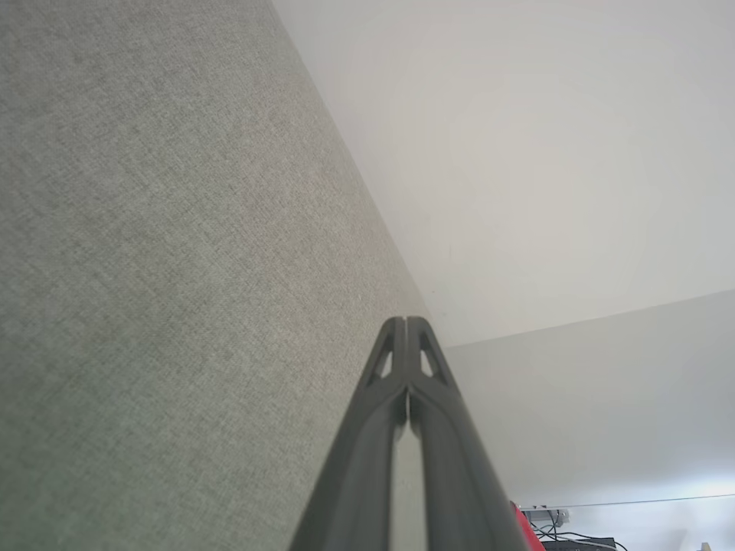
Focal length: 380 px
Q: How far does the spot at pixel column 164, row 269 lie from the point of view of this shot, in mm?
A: 164 millimetres.
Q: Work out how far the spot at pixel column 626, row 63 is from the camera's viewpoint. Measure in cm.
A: Approximately 40.0 centimetres.
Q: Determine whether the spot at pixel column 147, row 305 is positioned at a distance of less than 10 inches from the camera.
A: yes
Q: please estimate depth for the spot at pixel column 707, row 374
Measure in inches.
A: Around 26.7 inches.
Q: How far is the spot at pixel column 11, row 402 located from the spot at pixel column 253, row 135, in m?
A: That's roughly 0.176 metres.
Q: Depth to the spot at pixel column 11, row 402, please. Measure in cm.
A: It's 11.6 centimetres away.
